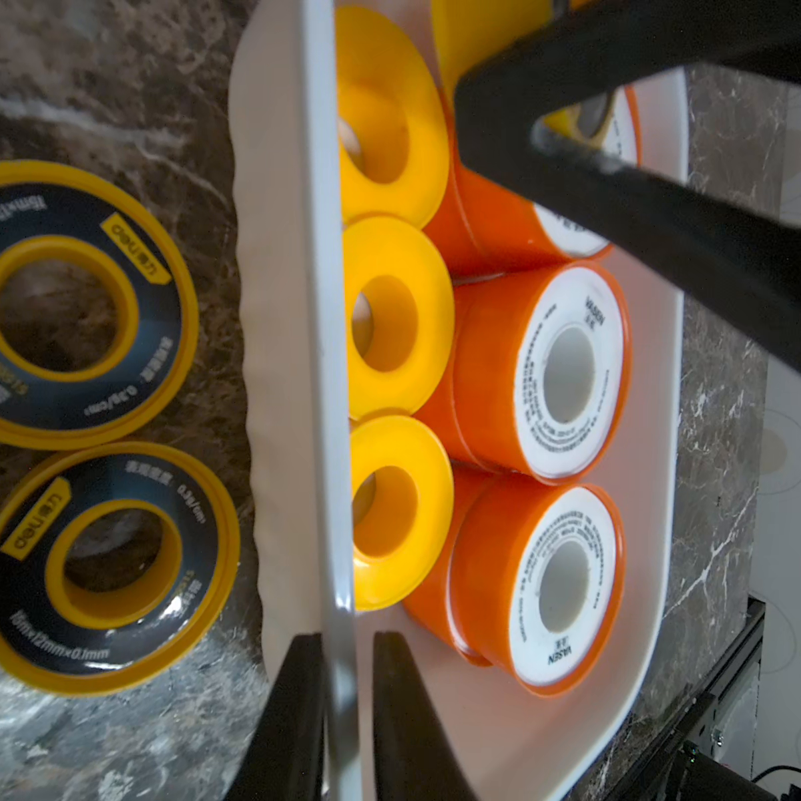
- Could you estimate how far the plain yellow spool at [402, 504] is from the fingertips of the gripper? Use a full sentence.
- The plain yellow spool at [402, 504] sits 5.8 cm from the gripper's fingertips.
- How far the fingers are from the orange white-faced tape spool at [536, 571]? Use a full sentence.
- The orange white-faced tape spool at [536, 571] sits 8.5 cm from the gripper's fingertips.
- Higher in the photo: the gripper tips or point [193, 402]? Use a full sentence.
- In the photo, point [193, 402] appears higher than the gripper tips.
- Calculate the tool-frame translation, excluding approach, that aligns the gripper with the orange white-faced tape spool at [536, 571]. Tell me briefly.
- It's 6.4 cm right and 2.9 cm down.
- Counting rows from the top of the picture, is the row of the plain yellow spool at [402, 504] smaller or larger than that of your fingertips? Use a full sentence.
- The row number is smaller for the plain yellow spool at [402, 504].
